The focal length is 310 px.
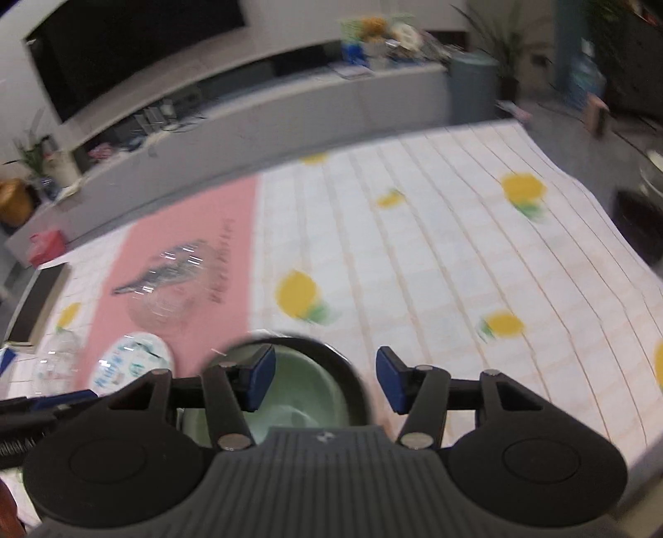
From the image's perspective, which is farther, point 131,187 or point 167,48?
point 131,187

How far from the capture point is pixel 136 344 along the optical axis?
336 mm

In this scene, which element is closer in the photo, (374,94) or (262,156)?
(374,94)

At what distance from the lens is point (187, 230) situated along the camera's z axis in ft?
1.594

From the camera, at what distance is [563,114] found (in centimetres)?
138.5

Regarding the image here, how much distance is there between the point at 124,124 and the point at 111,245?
53.69 inches

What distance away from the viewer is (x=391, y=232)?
381mm

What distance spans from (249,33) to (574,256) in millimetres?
1640

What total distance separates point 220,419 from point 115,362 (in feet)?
1.204

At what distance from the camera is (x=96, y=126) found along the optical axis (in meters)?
1.300

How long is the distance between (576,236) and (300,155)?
1.334m

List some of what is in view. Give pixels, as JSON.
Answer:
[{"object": "nested green bowl", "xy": [298, 389]}]

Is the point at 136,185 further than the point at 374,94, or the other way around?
the point at 136,185

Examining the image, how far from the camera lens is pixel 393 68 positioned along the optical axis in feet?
4.130

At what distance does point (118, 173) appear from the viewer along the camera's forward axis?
4.380ft

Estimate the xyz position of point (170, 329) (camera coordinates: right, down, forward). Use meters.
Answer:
(-0.195, 0.063, 0.351)

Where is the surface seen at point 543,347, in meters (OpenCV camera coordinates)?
(0.210, 0.066, 0.242)

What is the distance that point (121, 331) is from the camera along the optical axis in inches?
14.45
